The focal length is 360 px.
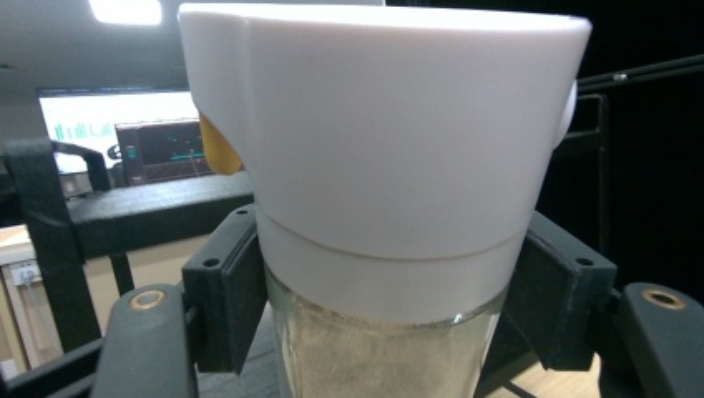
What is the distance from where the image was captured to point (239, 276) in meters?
0.07

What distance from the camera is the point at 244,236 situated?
0.08 meters

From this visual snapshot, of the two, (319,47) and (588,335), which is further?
(588,335)

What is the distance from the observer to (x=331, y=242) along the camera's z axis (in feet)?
0.20

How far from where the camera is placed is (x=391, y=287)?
0.06 m

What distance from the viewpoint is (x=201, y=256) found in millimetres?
75

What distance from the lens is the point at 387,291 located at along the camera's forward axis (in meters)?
0.06

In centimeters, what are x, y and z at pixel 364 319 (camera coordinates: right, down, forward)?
(0.2, 2.2, 6.6)

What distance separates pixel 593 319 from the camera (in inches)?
2.80

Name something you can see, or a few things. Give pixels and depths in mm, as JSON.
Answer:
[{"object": "jar", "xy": [389, 249], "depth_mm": 58}]

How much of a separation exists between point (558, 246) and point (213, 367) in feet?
0.26

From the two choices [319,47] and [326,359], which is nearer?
[319,47]

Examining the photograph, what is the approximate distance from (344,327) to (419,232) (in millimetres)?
25

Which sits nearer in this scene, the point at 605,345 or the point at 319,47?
the point at 319,47

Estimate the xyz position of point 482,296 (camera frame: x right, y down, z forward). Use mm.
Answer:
(25, 19, 70)

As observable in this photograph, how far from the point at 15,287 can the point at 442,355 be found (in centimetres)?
168.6

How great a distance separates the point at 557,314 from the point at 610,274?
0.042 feet

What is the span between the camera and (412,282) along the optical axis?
6.2 cm
